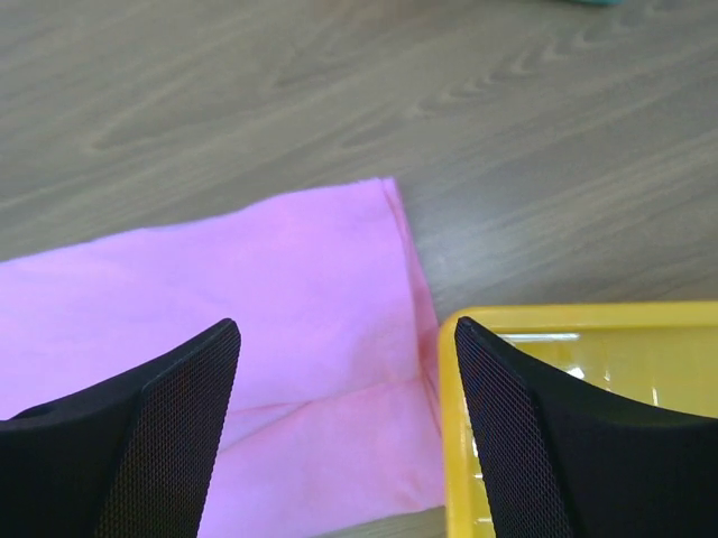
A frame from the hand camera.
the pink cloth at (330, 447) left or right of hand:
left
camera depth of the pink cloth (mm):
268
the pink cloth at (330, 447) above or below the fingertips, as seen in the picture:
below
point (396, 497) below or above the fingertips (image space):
below
